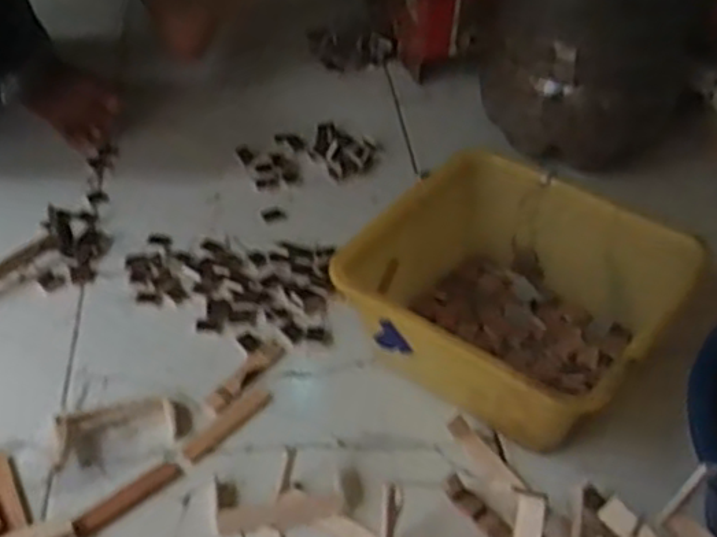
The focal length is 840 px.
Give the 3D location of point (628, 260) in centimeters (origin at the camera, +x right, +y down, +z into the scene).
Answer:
(26.1, -0.7, 81.8)

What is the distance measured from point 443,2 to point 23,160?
0.58 m

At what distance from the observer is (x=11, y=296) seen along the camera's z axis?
86.3 centimetres

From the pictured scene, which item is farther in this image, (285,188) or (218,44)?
(218,44)

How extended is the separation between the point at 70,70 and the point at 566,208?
61.2 cm

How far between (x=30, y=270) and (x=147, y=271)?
12.5 centimetres

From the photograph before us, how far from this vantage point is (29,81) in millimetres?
1004

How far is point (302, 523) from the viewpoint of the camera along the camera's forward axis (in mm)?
685

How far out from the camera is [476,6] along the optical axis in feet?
3.66

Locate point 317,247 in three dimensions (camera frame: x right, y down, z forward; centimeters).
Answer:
(-4.6, -2.4, 92.7)

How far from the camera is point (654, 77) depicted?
92.9 cm

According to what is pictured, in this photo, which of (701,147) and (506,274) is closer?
(506,274)

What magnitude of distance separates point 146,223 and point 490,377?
1.511 ft

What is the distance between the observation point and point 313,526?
68.3 cm

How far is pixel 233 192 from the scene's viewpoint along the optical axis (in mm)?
1000

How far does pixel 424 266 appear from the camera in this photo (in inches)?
34.11

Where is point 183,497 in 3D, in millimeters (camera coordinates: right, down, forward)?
(-149, 194, 702)

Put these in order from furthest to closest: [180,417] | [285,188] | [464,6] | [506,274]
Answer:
[464,6]
[285,188]
[506,274]
[180,417]

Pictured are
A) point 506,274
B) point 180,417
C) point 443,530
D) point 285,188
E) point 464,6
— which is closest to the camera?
point 443,530

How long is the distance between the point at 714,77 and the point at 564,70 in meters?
0.24

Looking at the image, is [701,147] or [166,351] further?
[701,147]

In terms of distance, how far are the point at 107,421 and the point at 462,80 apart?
26.99 inches

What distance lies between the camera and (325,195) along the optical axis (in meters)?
0.99
